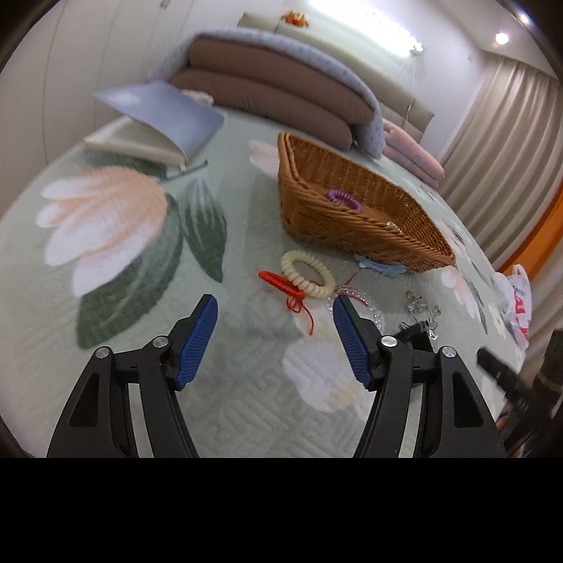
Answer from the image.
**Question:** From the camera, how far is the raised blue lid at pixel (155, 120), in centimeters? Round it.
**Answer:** Around 22 centimeters

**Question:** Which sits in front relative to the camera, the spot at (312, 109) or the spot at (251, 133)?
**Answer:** The spot at (251, 133)

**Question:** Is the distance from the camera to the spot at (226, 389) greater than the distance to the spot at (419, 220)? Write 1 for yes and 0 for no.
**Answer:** 0

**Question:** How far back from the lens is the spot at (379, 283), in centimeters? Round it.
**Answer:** Around 24 centimeters

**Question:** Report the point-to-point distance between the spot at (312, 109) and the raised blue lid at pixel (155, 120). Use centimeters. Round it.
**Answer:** Around 51 centimeters

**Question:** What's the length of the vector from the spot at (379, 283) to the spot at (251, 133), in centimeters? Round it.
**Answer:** Around 40 centimeters

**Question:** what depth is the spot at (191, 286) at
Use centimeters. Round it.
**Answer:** Around 15 centimeters

